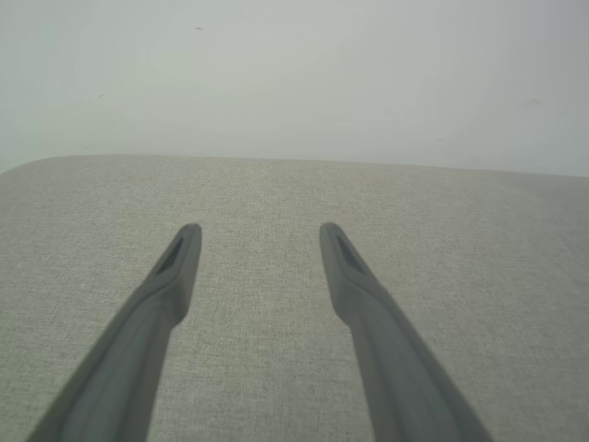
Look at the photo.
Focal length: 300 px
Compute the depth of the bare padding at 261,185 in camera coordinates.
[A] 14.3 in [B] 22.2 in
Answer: [A]
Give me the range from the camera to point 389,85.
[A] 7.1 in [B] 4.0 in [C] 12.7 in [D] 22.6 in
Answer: [D]
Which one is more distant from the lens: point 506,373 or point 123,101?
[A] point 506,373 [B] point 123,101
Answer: [B]
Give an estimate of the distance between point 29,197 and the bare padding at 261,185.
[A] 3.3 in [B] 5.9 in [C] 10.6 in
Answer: [C]
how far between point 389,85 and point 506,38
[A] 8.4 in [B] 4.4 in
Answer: [A]
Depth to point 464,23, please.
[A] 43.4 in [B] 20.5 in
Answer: [B]
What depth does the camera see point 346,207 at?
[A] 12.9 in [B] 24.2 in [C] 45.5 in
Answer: [A]
